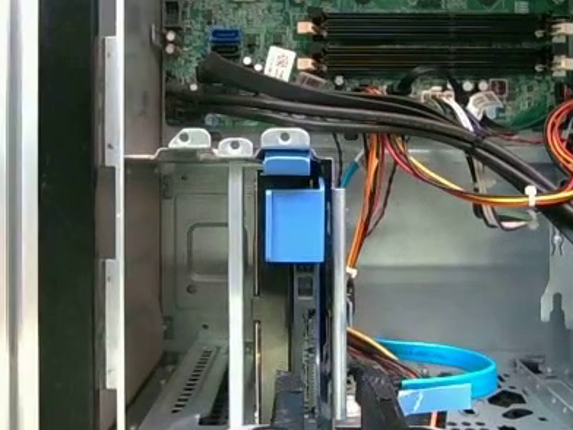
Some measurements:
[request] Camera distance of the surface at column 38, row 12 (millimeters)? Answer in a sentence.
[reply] The estimated depth of the surface at column 38, row 12 from the camera is 188 millimetres.
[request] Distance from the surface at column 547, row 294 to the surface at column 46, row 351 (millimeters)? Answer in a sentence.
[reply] Taking depth into account, the surface at column 46, row 351 and the surface at column 547, row 294 are 245 millimetres apart.
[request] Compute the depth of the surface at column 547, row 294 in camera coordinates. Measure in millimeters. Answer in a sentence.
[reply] Looking through the camera, the surface at column 547, row 294 is about 308 millimetres away.
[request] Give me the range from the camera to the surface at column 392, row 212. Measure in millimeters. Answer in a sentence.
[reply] In camera coordinates, the surface at column 392, row 212 has a depth of 367 millimetres.
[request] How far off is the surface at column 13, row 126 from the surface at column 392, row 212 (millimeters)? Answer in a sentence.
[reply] As the crow flies, the surface at column 392, row 212 to the surface at column 13, row 126 is 246 millimetres.
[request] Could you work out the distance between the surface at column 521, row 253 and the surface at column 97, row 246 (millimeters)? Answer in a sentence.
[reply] In the real scene, the surface at column 521, row 253 and the surface at column 97, row 246 are separated by 273 millimetres, point to point.
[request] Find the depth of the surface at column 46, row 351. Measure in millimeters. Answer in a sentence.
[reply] The estimated depth of the surface at column 46, row 351 from the camera is 197 millimetres.
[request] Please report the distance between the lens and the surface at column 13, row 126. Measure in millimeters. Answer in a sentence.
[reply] The surface at column 13, row 126 is at a depth of 366 millimetres.
